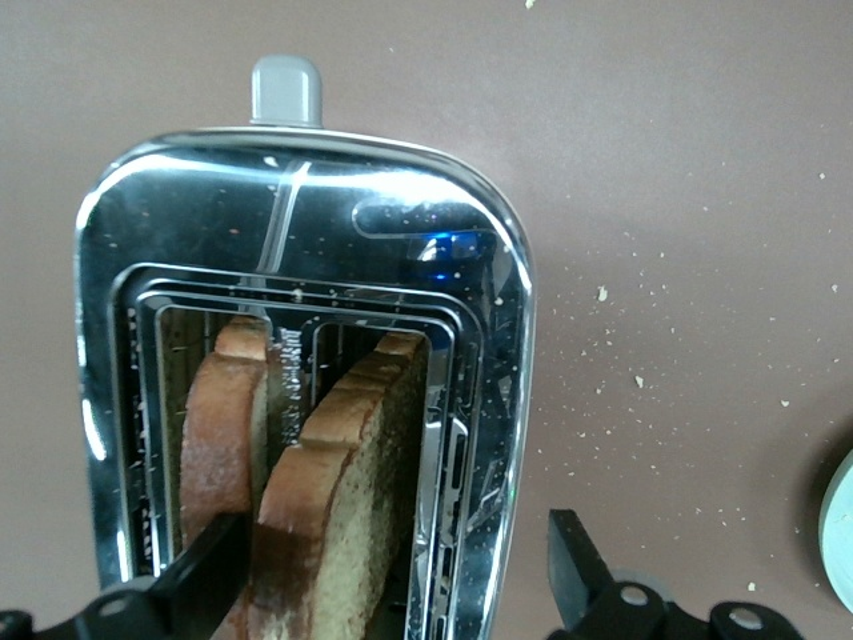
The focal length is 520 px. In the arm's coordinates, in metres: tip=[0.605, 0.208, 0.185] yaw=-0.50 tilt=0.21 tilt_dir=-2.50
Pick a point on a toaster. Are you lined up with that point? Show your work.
Toaster: pixel (341, 239)
Spot straight below the gripper: (413, 456)
Offset right in the image: about -0.014 m
Offset up in the image: about 0.088 m
Image right, in the arm's axes = (cos(yaw), sin(yaw)) = (cos(-0.50), sin(-0.50)) = (0.878, -0.479)
Image up, in the arm's axes = (-sin(yaw), cos(yaw)) = (0.479, 0.878)
Move = offset right * image right + offset up * image up = -0.014 * (0.878, -0.479) + 0.088 * (0.479, 0.878) = (0.030, 0.084) m
Goal = tip + move = (0.605, 0.208) + (0.030, 0.084) = (0.635, 0.292) m
Distance to move = sqrt(0.030^2 + 0.084^2) = 0.089 m
Lined up (within 0.02 m)? 0.089 >= 0.02, so no
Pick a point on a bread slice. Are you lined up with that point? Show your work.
Bread slice: pixel (336, 512)
Spot straight below the gripper: (413, 456)
Offset right in the image: about -0.014 m
Offset up in the image: about 0.015 m, ignoring height (the point only appears below the landing spot because of the viewpoint)
Image right, in the arm's axes = (cos(yaw), sin(yaw)) = (cos(-0.50), sin(-0.50)) = (0.878, -0.479)
Image up, in the arm's axes = (-sin(yaw), cos(yaw)) = (0.479, 0.878)
Move = offset right * image right + offset up * image up = -0.014 * (0.878, -0.479) + 0.015 * (0.479, 0.878) = (-0.005, 0.020) m
Goal = tip + move = (0.605, 0.208) + (-0.005, 0.020) = (0.600, 0.228) m
Distance to move = sqrt((-0.005)^2 + 0.020^2) = 0.021 m
Lined up (within 0.02 m)? 0.021 >= 0.02, so no
